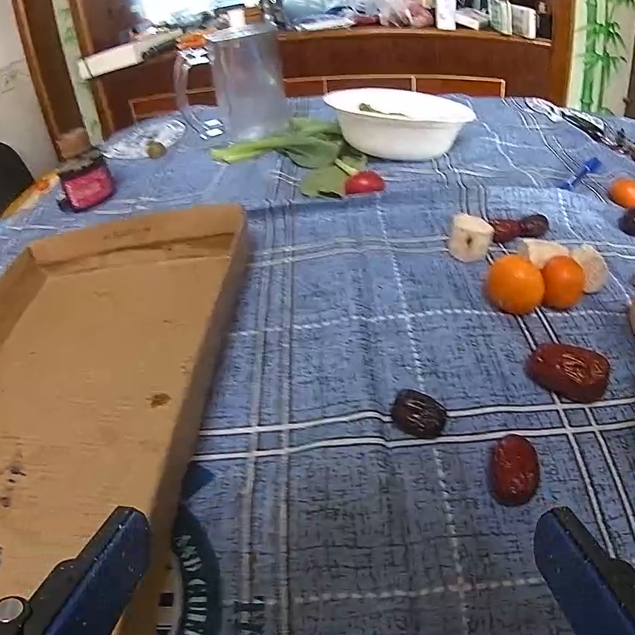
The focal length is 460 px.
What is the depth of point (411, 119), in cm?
35.5
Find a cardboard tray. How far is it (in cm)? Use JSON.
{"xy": [59, 410], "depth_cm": 23.0}
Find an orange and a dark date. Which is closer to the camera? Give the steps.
Orange: pixel (512, 280), depth ≈ 24.3 cm
Dark date: pixel (417, 414), depth ≈ 20.5 cm
Compare the depths: 20.5 < 24.3
Closer: dark date
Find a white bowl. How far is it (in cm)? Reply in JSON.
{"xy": [425, 126], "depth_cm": 36.8}
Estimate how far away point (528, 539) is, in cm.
17.1
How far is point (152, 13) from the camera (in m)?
0.956
